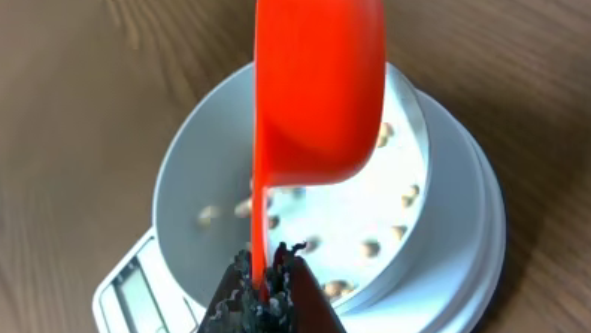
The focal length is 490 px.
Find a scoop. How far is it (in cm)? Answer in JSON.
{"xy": [320, 11], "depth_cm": 10.7}
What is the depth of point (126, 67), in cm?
44.8
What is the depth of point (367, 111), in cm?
10.7
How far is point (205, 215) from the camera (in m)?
0.228
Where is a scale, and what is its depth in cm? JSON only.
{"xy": [415, 320], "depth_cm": 18.1}
